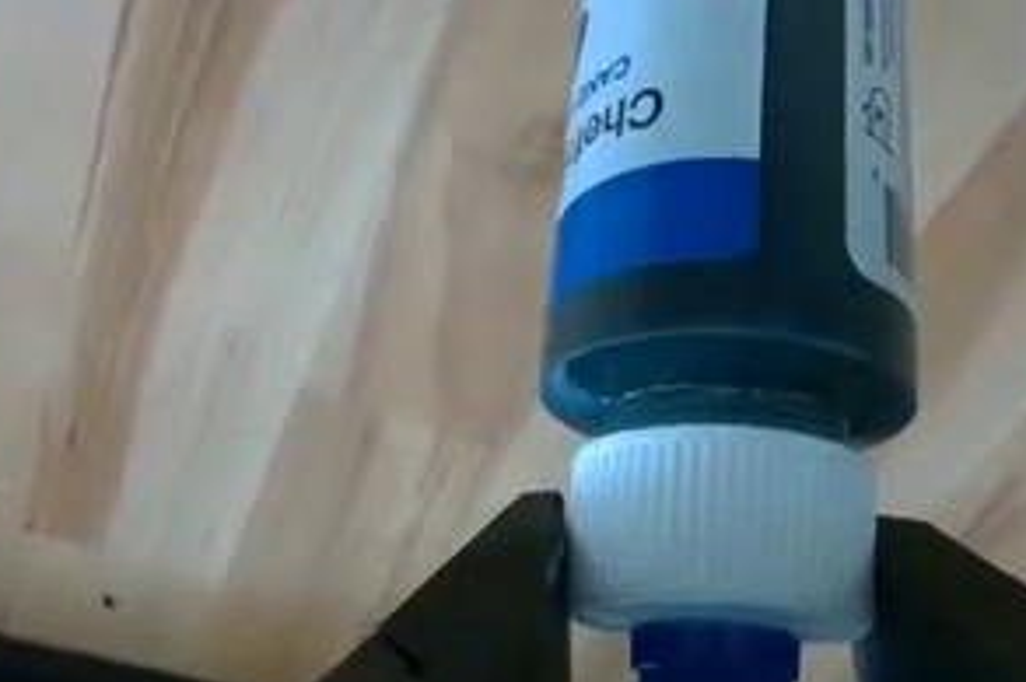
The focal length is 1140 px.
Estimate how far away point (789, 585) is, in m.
0.089
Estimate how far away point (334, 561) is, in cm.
25.9
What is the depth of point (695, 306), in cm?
9.2
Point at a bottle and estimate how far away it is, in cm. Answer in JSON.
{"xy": [733, 271], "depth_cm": 9.3}
